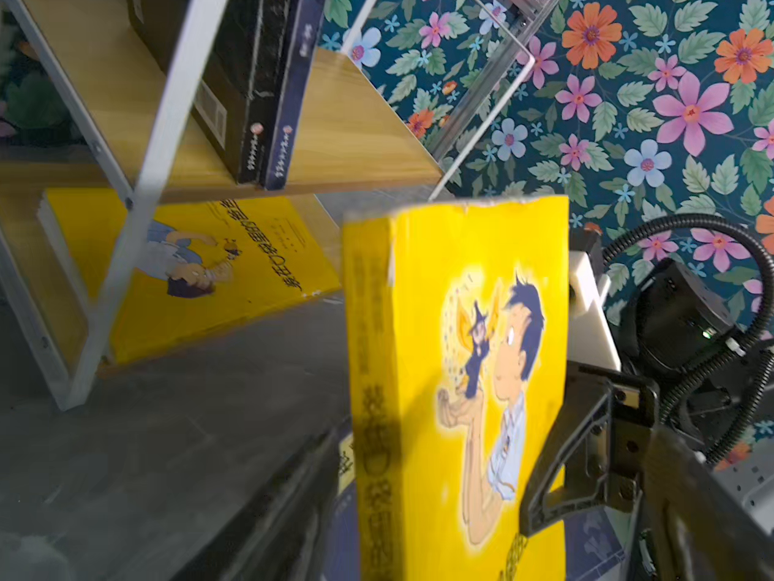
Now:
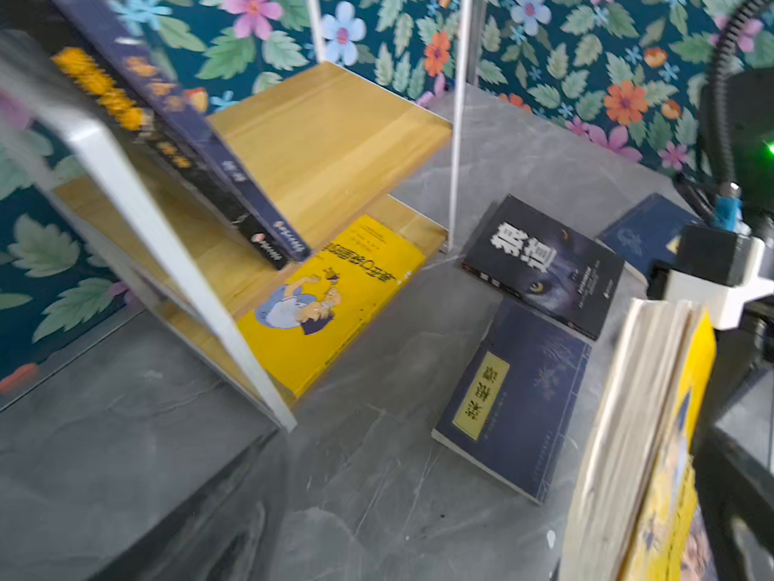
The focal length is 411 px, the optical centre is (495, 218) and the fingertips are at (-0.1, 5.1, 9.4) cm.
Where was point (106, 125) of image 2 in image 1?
out of view
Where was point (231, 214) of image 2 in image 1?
[261, 81]
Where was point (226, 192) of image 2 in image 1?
[279, 54]
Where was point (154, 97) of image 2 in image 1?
out of view
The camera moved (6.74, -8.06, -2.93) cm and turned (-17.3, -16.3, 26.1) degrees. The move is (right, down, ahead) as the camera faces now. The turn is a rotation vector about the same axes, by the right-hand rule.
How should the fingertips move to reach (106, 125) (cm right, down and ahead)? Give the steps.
Same point in image 1: out of view, so can't triangulate
Depth ≈ 17.6 cm
Right of the camera ≈ -16.7 cm
Down from the camera ≈ -3.7 cm
From the fingertips = (right, down, depth) - fingertips = (-16.7, -3.7, 17.6) - (-0.1, 5.1, 9.4) = (-16.6, -8.8, 8.2) cm
If I closed now, would that point be between the fingertips? no
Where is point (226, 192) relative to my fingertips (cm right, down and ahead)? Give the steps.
Same point in image 1: (279, 54)
Lens distortion: small
Corrected for the turn = (279, 54) rotated by (17.3, 16.3, -26.1) degrees = (315, 20)
Shift in y = 20 - 192 = -172 px
Pixels from centre = 20 - 218 = -198 px
Depth = (focal length * move down - pixels from centre * move ahead) / shift = (411 * (-8.06) - (-198) * (-2.93)) / (-172) = (-3312.66 - 580.14) / (-172) = -3892.8 / (-172) = 22.6 cm
Right of the camera = (x - centre x) * depth / focal length = (226 - 495) * 22.6 / 411 = -14.8 cm
Down from the camera = (y - centre y) * depth / focal length = (192 - 218) * 22.6 / 411 = -1.4 cm
From the fingertips = (right, down, depth) - fingertips = (-14.8, -1.4, 22.6) - (-0.1, 5.1, 9.4) = (-14.7, -6.5, 13.2) cm
If I closed now, would that point be between the fingertips? no
